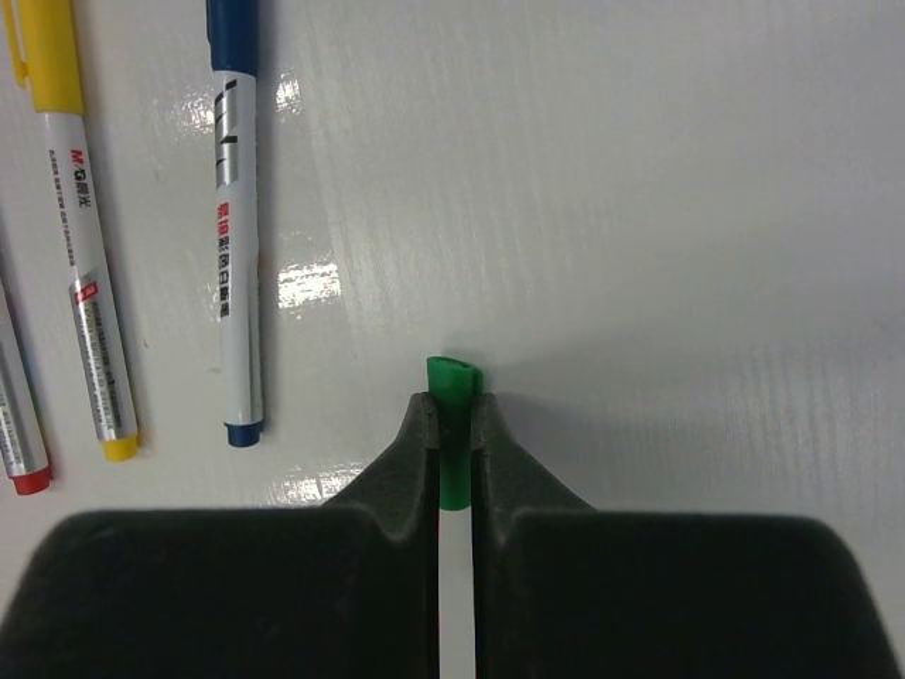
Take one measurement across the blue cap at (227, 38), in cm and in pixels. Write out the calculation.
Physical size: about 1.2 cm
Opposite edges: (208, 38), (258, 38)
Size in the image = 258 - 208 = 50 px
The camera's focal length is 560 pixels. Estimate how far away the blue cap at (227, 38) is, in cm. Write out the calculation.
Depth = focal length * physical size / size in the image = 560 * 1.2 / 50 = 13.4 cm
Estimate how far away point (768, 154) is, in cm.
12.4
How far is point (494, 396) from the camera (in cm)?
14.0
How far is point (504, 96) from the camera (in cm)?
13.2
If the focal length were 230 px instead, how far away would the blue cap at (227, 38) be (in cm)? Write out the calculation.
Depth = focal length * physical size / size in the image = 230 * 1.2 / 50 = 5.5 cm
